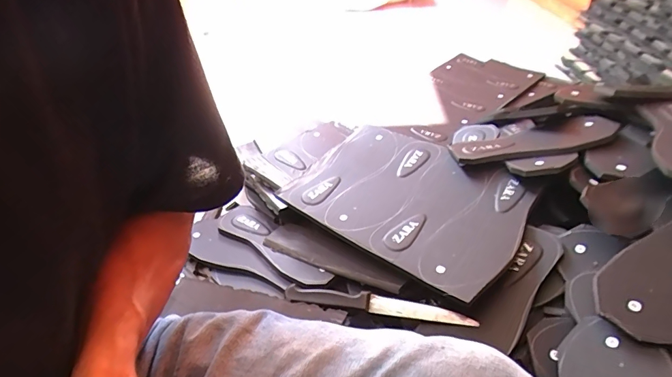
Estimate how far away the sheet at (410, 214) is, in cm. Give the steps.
Edge pixels: (311, 165), (516, 254)
Physical span ≈ 35.3 cm
Span in the image = √((516 - 311)² + (254 - 165)²) = 223 px
Focal length ≈ 400 px
Depth = focal length × physical span / span in the image = 400 × 35.3 / 223 = 63.3 cm
